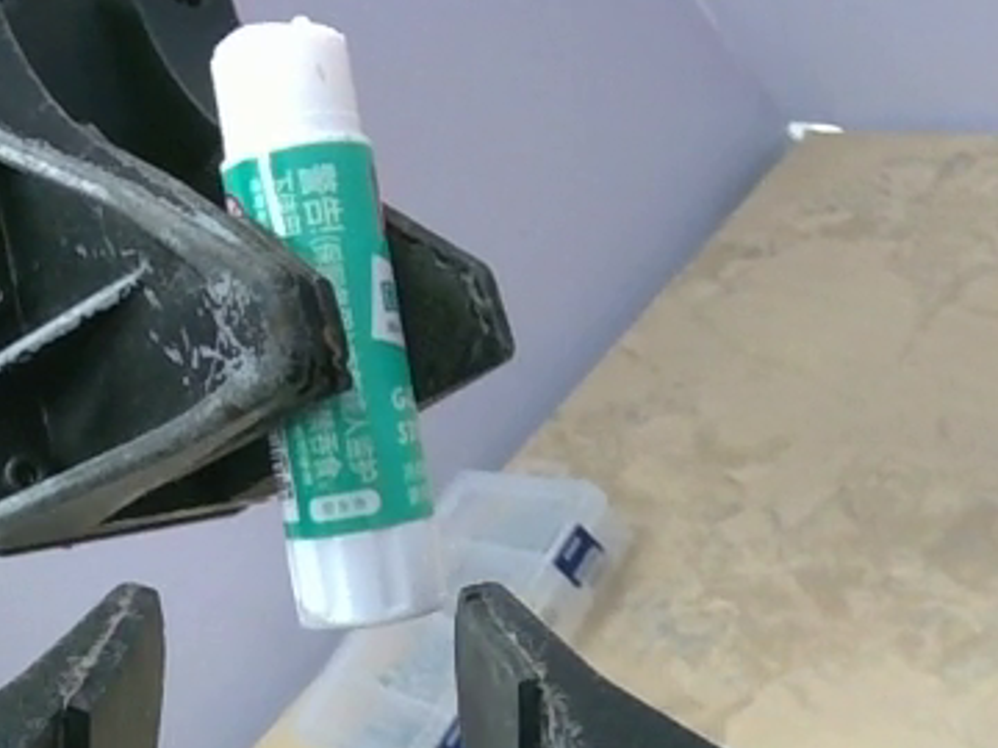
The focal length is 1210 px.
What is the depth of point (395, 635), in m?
0.710
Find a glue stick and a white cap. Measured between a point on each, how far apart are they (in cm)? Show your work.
Glue stick: at (370, 580), depth ≈ 14.5 cm
White cap: at (278, 62), depth ≈ 14.7 cm
Offset across the image ≈ 6.4 cm
Depth offset = 14.7 − 14.5 = 0.2 cm
Total distance = √(offset across the image² + depth offset²) = √(6.4² + 0.2²) = 6.4 cm
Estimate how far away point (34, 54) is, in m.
0.216
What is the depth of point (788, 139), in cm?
86.8
